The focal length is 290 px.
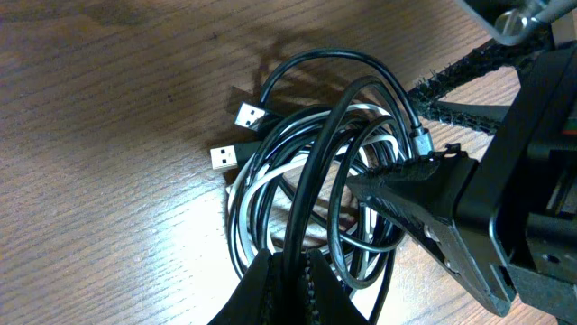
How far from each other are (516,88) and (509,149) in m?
0.193

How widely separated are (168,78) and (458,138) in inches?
7.70

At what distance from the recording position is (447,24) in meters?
0.194

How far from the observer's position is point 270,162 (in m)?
0.152

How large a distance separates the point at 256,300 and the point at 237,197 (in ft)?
0.307

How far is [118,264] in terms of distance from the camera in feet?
0.497

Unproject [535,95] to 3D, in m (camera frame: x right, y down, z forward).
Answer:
(0.067, -0.018, 0.079)

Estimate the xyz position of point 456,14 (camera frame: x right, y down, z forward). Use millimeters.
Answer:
(112, -100, 195)

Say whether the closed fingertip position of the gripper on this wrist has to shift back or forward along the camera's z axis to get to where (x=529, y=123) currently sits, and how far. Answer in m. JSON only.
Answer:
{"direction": "back", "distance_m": 0.019}

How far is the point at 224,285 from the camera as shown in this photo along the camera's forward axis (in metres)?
0.171

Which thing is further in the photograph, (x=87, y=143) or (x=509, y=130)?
(x=87, y=143)

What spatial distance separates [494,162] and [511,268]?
3.3cm

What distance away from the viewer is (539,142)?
0.072 meters

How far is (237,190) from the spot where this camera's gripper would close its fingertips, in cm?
6.8

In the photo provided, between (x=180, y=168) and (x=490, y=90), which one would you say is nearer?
(x=180, y=168)

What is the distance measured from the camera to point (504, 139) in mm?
79

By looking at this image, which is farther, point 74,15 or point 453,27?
point 453,27

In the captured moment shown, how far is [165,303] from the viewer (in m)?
0.162

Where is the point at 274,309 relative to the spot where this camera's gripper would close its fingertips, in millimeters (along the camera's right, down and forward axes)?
(-3, 5, -18)

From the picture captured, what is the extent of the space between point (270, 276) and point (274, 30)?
13.0 cm

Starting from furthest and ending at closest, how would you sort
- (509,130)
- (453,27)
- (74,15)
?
(453,27), (74,15), (509,130)

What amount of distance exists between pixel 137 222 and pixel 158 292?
4.1 centimetres

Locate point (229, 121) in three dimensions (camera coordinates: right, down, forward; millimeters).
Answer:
(-33, -22, 159)

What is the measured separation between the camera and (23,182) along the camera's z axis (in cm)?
13.4

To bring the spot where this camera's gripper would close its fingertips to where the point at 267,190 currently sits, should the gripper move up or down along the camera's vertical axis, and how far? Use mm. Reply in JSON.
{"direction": "up", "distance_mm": 19}

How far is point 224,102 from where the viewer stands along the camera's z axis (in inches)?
6.17

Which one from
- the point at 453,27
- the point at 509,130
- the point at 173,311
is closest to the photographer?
the point at 509,130
